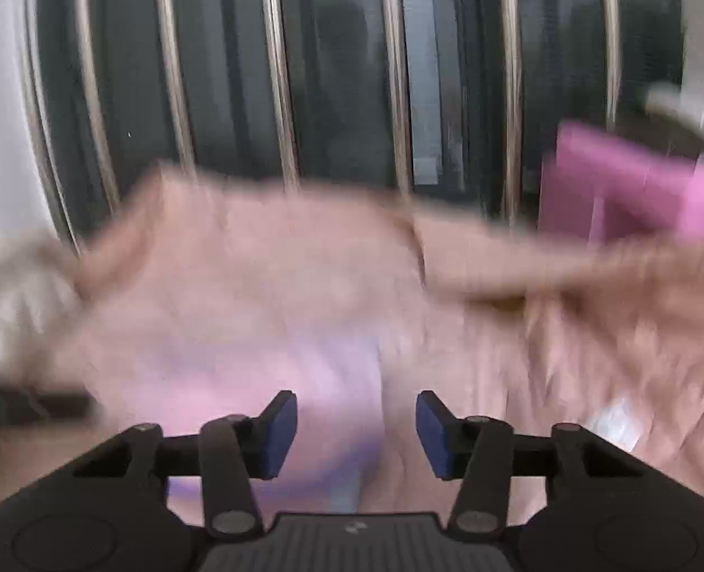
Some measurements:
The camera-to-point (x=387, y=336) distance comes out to 28.6 centimetres.
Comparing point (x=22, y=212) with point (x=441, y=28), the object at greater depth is point (x=22, y=212).
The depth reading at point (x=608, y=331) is 23.8 centimetres.
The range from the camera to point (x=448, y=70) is 46.7 centimetres.
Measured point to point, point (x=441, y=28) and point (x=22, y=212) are 73.3 centimetres apart.
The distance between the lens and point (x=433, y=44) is 44.2 centimetres.
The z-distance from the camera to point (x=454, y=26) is 44.3 centimetres.
